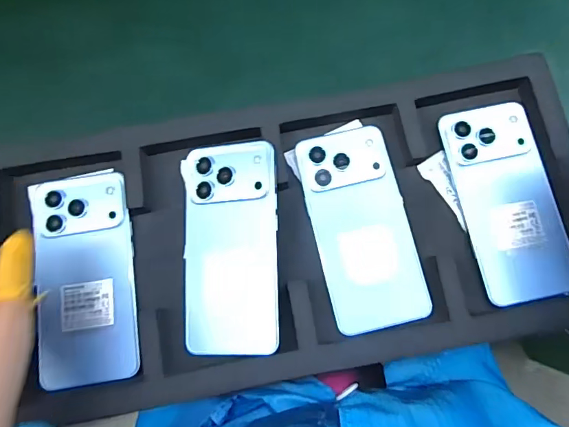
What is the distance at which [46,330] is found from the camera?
35.6 centimetres

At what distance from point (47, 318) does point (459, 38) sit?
16.62 inches

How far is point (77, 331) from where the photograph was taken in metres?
0.359

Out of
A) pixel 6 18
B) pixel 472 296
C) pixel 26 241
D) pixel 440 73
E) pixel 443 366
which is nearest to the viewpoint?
pixel 26 241

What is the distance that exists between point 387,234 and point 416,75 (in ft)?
0.467

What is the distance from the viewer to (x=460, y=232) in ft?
1.183

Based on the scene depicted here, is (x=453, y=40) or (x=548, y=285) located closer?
(x=548, y=285)

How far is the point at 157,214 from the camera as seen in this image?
0.374 metres

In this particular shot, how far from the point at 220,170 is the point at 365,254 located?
137mm

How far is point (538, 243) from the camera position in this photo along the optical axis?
352mm

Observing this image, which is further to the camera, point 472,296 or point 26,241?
point 472,296

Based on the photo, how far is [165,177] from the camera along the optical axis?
0.380 metres

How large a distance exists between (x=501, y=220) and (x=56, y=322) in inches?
14.36

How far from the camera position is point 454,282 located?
13.49 inches

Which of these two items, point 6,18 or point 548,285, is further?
point 6,18

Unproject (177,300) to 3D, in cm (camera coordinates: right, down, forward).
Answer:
(-8.4, 6.8, 35.8)

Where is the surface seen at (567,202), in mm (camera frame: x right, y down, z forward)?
(230, -9, 355)

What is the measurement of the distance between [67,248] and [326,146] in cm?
22.7

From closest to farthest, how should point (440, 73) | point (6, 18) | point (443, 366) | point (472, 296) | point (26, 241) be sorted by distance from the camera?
point (26, 241)
point (472, 296)
point (440, 73)
point (6, 18)
point (443, 366)

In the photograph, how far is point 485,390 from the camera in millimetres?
339

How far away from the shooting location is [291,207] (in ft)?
1.198

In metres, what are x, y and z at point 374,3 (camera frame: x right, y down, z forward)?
(0.086, -0.199, 0.414)
